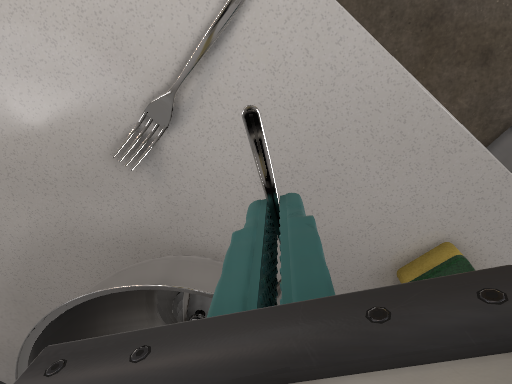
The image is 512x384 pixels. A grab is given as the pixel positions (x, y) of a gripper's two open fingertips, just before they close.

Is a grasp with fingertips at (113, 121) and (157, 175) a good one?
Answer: Yes

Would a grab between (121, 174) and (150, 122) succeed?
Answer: No

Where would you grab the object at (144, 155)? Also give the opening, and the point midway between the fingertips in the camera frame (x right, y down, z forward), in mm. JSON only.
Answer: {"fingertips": [[116, 131], [157, 162]], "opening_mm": 46, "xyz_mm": [-112, -42, 307]}

